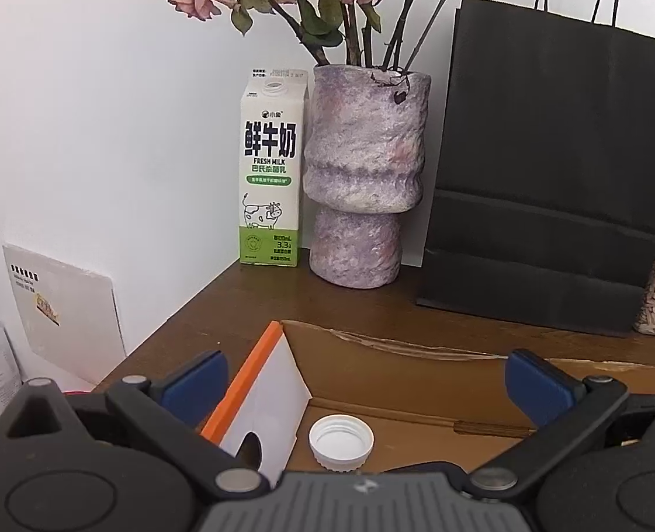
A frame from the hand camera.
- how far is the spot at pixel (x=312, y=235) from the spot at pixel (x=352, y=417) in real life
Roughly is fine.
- 0.27 m
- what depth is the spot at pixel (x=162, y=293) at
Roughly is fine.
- 0.75 m
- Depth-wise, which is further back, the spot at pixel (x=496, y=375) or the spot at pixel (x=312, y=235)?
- The spot at pixel (x=312, y=235)
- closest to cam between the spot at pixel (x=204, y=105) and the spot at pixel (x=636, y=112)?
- The spot at pixel (x=636, y=112)
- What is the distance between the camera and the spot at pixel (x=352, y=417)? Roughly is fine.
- 0.29 m
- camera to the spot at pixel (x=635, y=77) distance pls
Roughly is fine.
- 0.32 m
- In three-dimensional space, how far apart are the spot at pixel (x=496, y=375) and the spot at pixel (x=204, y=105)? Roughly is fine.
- 0.53 m
